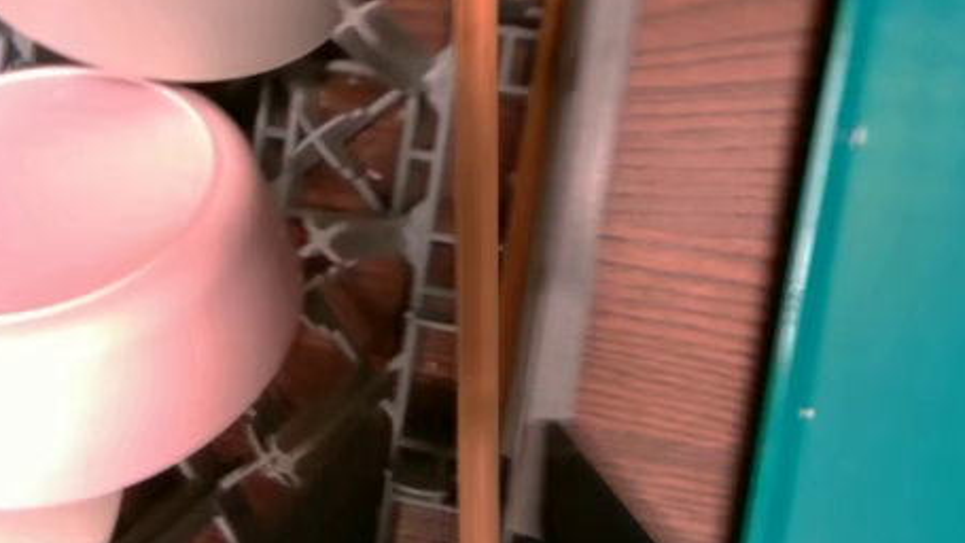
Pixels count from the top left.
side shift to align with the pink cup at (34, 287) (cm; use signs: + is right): -8.8
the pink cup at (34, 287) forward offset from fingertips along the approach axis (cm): 5.0
